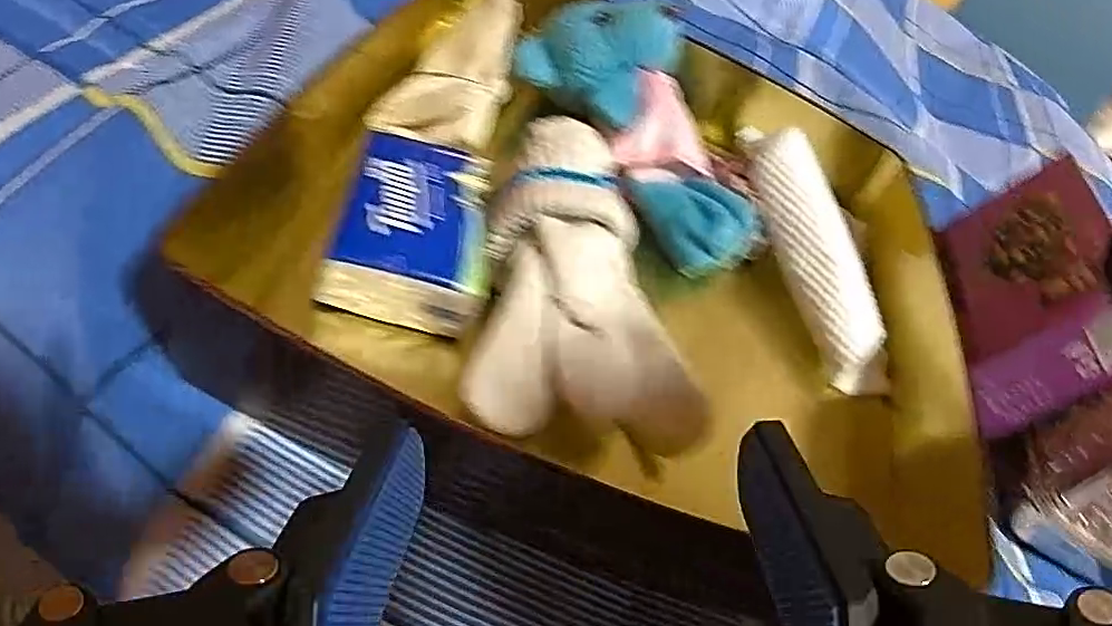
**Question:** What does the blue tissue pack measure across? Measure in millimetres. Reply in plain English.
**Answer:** Just about 50 millimeters.

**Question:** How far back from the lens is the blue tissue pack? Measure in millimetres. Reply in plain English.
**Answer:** Looks like 221 millimeters.

